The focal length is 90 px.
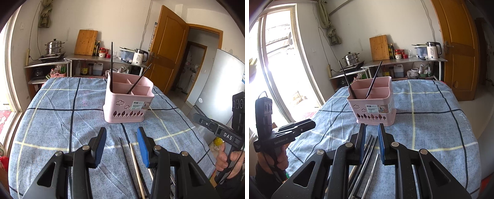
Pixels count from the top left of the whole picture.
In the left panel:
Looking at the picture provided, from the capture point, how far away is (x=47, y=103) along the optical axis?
0.942 ft

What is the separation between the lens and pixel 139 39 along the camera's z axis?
1.389m

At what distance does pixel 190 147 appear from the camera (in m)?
0.265

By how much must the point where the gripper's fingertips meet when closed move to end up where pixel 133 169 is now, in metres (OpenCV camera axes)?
(0.031, 0.121, 0.060)

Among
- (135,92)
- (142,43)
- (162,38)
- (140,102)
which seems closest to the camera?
(140,102)

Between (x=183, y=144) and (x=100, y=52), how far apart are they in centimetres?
151.4

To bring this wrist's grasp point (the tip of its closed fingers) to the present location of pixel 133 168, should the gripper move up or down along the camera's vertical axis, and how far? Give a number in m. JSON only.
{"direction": "down", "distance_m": 0.119}

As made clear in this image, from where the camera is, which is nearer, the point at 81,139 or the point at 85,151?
the point at 85,151

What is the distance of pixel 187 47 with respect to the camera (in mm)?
2108

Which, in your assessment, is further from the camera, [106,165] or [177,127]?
[177,127]

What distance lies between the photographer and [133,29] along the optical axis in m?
1.243

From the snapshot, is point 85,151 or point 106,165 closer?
point 85,151

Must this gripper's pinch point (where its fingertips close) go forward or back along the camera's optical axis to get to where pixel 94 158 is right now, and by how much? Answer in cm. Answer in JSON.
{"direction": "back", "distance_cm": 6.3}

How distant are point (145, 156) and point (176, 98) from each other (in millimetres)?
2959

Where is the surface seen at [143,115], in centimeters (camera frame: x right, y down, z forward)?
(7.8, 3.6, 33.1)

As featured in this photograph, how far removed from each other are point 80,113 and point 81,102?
60 millimetres

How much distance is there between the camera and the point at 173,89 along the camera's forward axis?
3075 millimetres

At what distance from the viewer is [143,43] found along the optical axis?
1.458 meters

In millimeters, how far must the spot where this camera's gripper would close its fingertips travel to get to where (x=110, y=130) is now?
152

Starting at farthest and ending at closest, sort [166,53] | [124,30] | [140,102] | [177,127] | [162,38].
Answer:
[166,53], [124,30], [162,38], [177,127], [140,102]

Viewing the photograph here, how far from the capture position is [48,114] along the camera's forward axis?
0.827ft

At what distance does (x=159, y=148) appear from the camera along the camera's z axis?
0.075 metres

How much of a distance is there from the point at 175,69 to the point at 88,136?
197.4 centimetres

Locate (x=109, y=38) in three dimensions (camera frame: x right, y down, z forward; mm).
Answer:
(-193, -1101, 1264)

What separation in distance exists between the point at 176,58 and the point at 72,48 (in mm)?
1884

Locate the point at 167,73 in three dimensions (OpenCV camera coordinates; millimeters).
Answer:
(909, -615, 1608)

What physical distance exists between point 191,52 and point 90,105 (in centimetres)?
394.1
